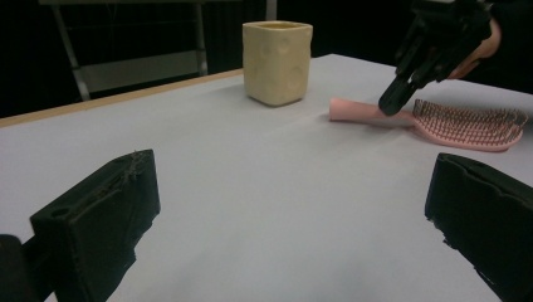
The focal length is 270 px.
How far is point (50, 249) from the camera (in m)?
0.055
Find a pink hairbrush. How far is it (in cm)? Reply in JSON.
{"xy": [482, 130], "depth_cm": 32.8}
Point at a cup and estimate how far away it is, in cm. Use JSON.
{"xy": [277, 40], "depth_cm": 35.8}
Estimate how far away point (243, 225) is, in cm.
20.9
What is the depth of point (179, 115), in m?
0.383
